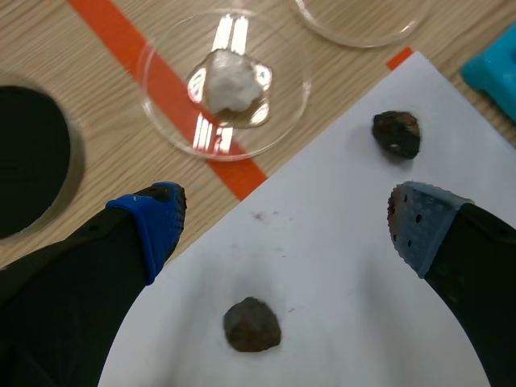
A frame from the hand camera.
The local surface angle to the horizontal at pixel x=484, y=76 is 84 deg.
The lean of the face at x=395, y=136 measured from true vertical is 29 deg.
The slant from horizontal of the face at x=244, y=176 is 0 deg.
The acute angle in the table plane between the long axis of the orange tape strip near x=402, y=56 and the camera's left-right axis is 42 deg.
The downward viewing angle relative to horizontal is 80 deg.
